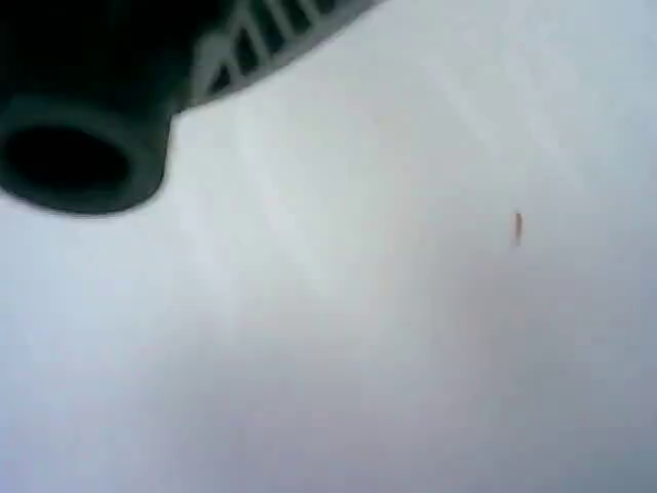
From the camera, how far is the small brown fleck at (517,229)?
About 7.5in.
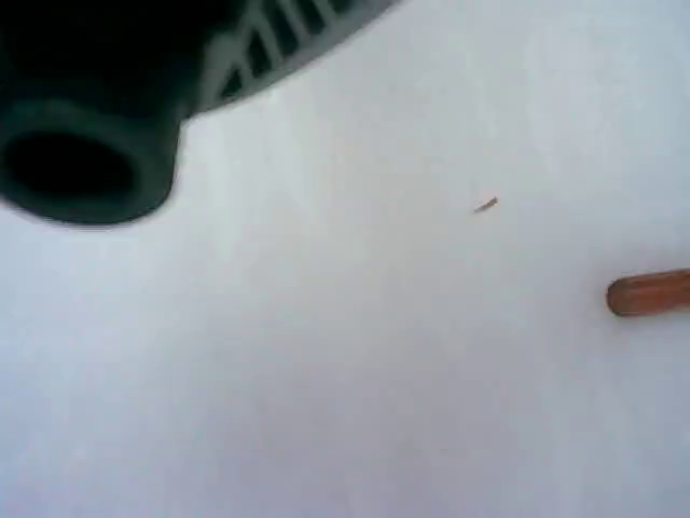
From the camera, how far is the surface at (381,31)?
About 8.5in.
